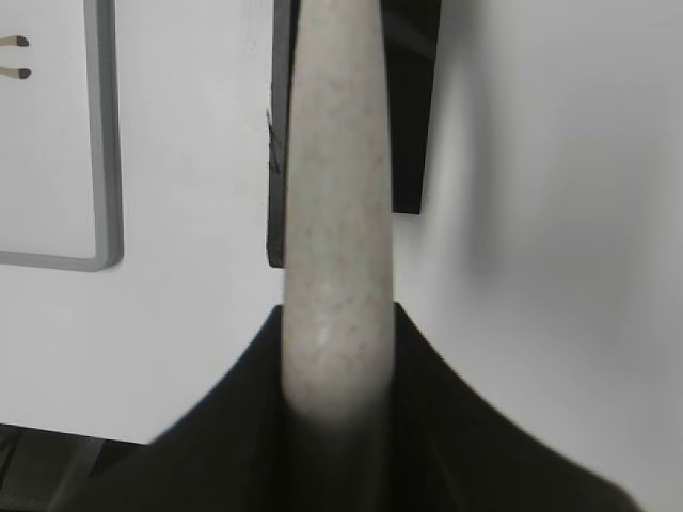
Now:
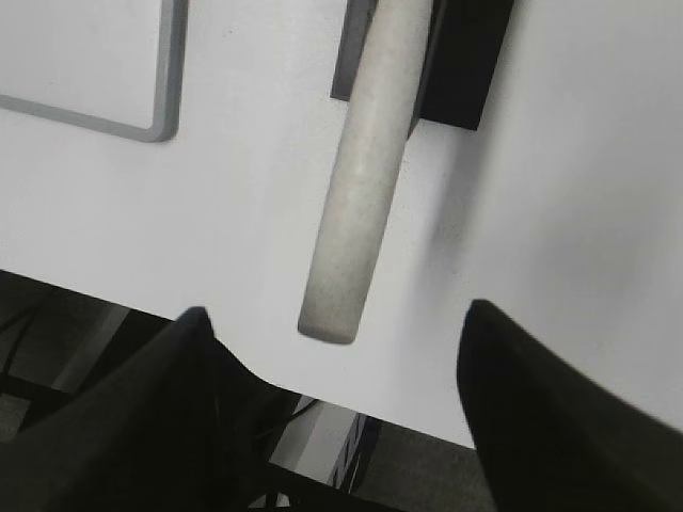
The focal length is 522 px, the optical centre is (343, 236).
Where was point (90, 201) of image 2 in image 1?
[44, 336]
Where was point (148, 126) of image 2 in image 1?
[93, 256]
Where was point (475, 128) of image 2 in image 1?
[419, 211]
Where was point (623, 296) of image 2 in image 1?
[599, 353]
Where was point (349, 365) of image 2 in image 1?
hidden
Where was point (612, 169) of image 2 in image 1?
[560, 231]
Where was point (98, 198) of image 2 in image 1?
[53, 333]
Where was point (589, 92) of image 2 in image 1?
[523, 162]
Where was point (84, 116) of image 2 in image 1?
[27, 255]
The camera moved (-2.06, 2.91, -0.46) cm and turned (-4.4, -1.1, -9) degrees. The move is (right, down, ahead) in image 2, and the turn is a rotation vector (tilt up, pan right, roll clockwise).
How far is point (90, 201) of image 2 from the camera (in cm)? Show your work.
Match in image 1: (44, 336)
Lens distortion: small
With the camera's turn undone = (44, 336) rotated by (4.4, 1.1, 9) degrees = (51, 248)
Shift in y = 248 - 201 = 47 px
Pixels from centre = 248 - 236 = 12 px
Depth = (focal length * move down - pixels from centre * move ahead) / shift = (522 * 2.91 - 12 * (-0.46)) / 47 = (1519.02 - (-5.52)) / 47 = 1524.54 / 47 = 32.4 cm
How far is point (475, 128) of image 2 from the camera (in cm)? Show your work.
Match in image 1: (419, 211)
Lens distortion: small
With the camera's turn undone = (419, 211) rotated by (4.4, 1.1, 9) degrees = (436, 184)
Shift in y = 184 - 128 = 56 px
Pixels from centre = 184 - 236 = -52 px
Depth = (focal length * move down - pixels from centre * move ahead) / shift = (522 * 2.91 - (-52) * (-0.46)) / 56 = (1519.02 - 23.92) / 56 = 1495.1 / 56 = 26.7 cm
